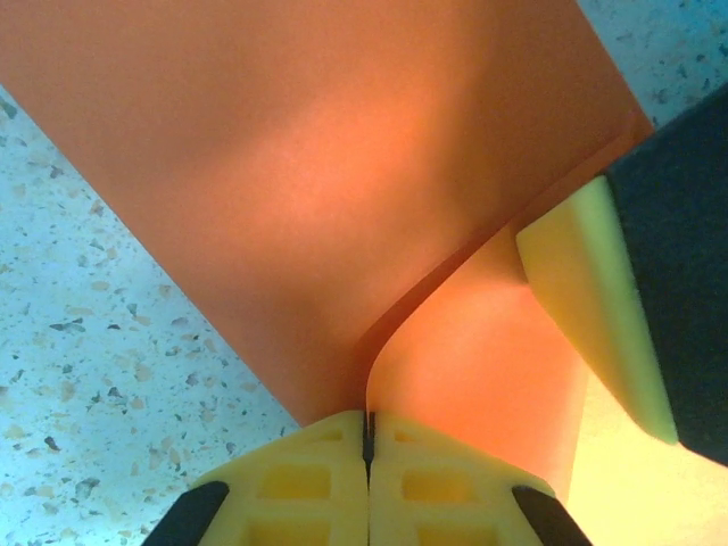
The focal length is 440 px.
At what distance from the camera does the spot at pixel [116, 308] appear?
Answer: Estimated at 90 millimetres.
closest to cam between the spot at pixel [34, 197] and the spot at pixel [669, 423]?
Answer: It's the spot at pixel [669, 423].
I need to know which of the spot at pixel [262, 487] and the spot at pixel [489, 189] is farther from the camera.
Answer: The spot at pixel [489, 189] is more distant.
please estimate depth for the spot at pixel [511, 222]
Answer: Approximately 88 millimetres.
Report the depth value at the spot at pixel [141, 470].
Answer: The spot at pixel [141, 470] sits about 95 millimetres away.
